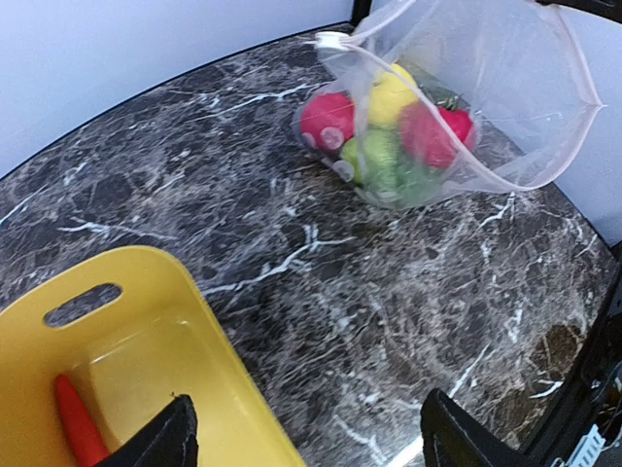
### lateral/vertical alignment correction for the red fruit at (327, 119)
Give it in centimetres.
right: 2.3 cm; up: 6.0 cm

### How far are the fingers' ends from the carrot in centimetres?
27.2 cm

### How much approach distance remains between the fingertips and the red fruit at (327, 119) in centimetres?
31.9 cm

